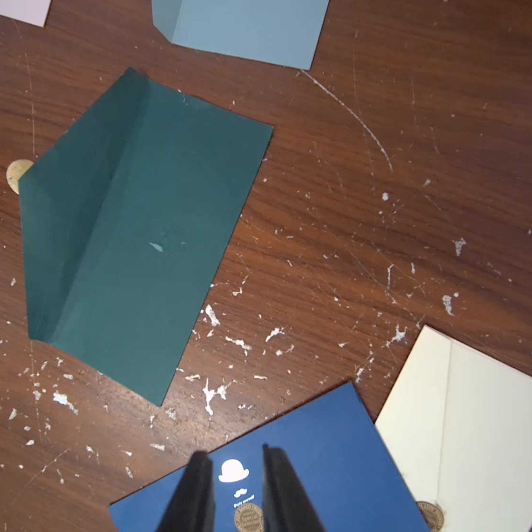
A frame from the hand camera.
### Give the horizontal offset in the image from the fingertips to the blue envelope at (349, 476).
Right by 92mm.

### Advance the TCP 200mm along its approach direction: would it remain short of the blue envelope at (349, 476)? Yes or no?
No.

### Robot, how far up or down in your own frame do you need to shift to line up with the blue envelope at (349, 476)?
Down by 130mm.

